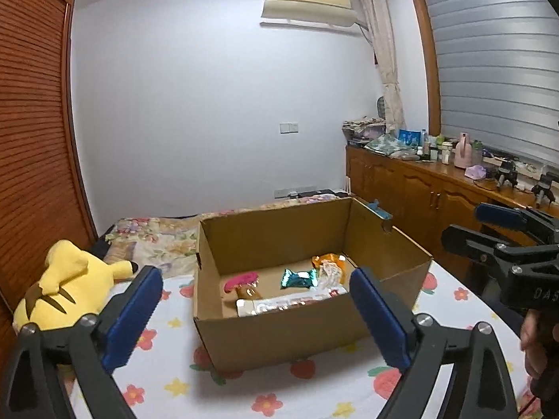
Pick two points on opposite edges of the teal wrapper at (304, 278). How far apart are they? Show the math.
Actual span ≈ 6.4 cm
Edge pixels: (281, 278), (317, 278)
Span in pixels = 317 - 281 = 36 px
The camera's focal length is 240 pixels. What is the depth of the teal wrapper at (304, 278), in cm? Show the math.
Distance = focal length × actual span / span in pixels = 240 × 6.4 / 36 = 42.7 cm
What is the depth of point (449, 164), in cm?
134.3
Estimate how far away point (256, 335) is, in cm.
23.3
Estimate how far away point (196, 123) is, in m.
1.951
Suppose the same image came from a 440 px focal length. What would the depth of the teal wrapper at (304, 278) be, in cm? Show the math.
Distance = focal length × actual span / span in pixels = 440 × 6.4 / 36 = 78.2 cm
